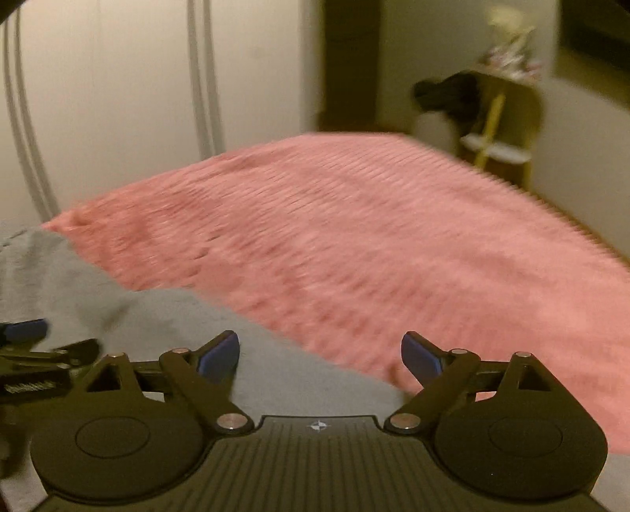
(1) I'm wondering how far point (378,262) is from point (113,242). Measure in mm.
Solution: About 260 millimeters apart.
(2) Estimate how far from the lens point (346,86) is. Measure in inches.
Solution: Its depth is about 91.6 inches.
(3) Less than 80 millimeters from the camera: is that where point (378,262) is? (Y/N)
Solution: N
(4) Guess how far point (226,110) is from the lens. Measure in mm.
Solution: Looks like 1073 millimeters.
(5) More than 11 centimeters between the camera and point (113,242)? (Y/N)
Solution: Y
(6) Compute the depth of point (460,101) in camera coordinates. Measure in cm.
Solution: Depth: 134.3 centimeters.
